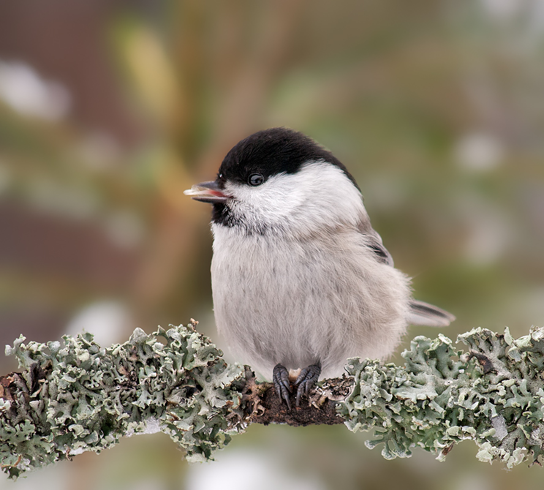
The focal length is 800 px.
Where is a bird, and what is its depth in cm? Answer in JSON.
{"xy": [302, 264], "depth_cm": 18.9}
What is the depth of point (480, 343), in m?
0.16
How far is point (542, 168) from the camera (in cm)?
28.0
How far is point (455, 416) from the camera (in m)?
0.16
